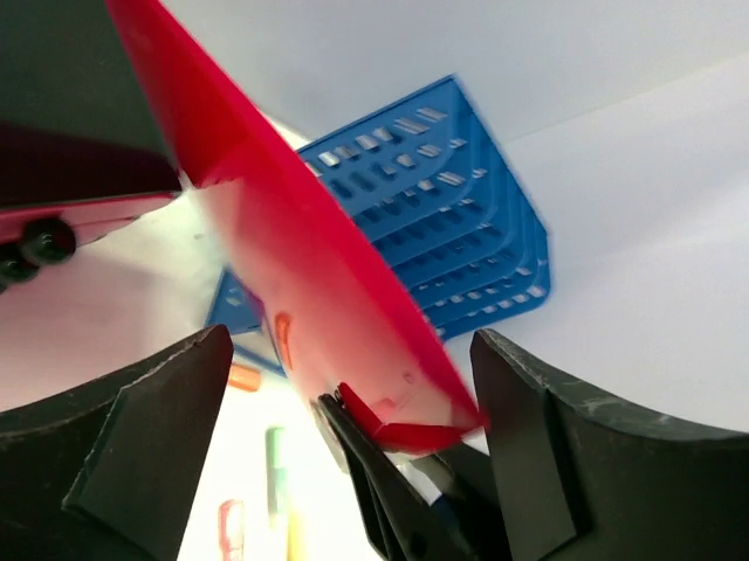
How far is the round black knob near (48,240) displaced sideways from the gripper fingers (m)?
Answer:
left 0.181
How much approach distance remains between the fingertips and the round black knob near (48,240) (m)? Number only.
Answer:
0.106
